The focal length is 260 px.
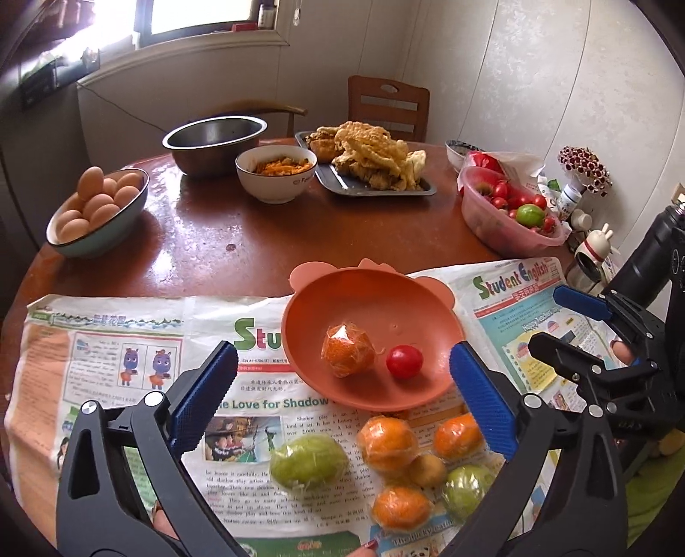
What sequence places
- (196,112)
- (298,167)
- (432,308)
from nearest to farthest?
(432,308) < (298,167) < (196,112)

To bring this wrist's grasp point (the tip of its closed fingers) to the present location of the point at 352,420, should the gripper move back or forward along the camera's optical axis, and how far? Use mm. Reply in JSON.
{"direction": "forward", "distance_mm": 49}

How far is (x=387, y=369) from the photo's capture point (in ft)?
0.688

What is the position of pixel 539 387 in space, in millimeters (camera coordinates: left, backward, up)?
(-217, -211, -124)

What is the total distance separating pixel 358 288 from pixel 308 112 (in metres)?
1.112

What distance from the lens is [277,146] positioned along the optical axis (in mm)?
367

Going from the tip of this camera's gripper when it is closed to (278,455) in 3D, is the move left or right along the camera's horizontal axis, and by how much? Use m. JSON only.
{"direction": "left", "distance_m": 0.037}

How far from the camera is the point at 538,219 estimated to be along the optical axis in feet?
1.010

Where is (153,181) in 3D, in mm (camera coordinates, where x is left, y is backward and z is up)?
(339, -365, 168)

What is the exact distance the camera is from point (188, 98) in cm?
74.6

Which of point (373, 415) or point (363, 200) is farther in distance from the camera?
point (363, 200)

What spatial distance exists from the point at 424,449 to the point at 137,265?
0.347 meters

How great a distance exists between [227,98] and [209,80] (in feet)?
0.396

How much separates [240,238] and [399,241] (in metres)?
0.200

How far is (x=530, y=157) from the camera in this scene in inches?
14.78

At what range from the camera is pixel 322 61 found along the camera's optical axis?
2.907ft

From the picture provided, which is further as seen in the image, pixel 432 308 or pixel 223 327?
pixel 432 308

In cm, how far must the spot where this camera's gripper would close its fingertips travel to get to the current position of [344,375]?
6.4

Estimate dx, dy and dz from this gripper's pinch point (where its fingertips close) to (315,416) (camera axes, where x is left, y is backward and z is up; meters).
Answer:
(0.020, -0.046, -0.071)

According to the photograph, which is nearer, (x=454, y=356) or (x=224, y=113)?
(x=454, y=356)

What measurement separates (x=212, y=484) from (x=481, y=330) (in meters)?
0.288

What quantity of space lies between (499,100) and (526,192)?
629mm

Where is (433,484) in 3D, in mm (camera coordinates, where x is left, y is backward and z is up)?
(-65, -135, -149)

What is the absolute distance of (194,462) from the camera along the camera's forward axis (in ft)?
0.431

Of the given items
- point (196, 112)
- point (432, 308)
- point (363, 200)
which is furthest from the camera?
point (196, 112)

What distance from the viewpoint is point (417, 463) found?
145mm

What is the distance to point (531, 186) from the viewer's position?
0.403 meters
